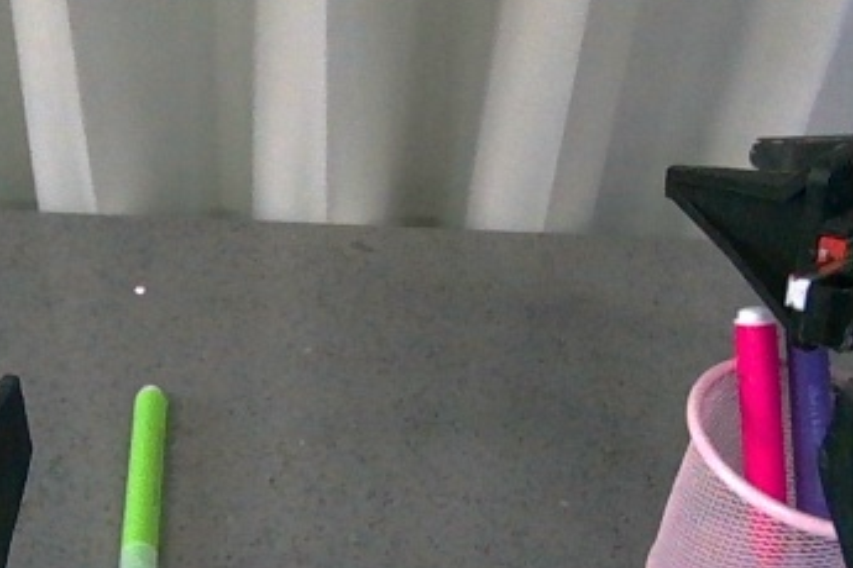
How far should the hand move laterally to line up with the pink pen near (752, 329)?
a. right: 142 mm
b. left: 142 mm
a
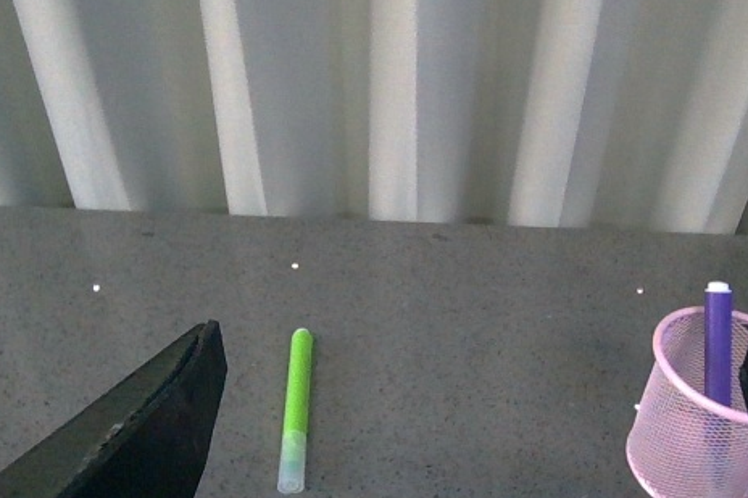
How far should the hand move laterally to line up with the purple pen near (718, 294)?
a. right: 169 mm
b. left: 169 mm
a
